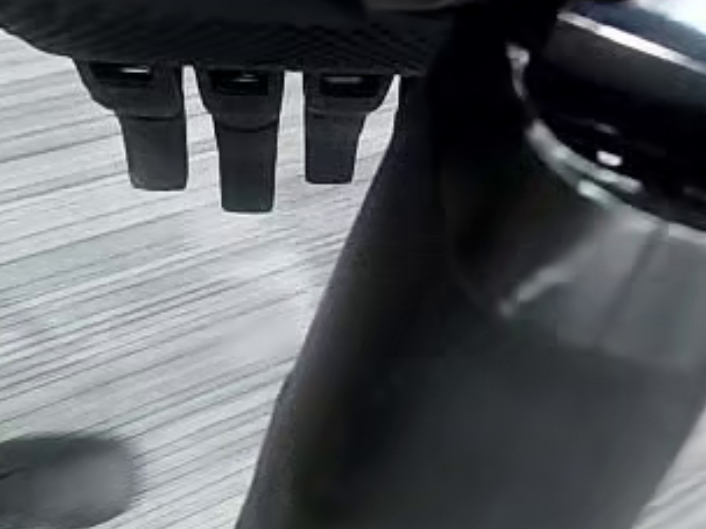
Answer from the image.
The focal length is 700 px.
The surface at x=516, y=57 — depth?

6.6 cm.

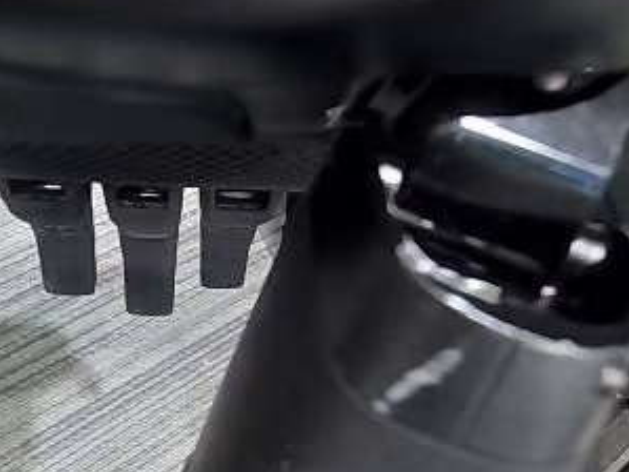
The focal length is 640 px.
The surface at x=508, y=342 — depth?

6.7 cm.

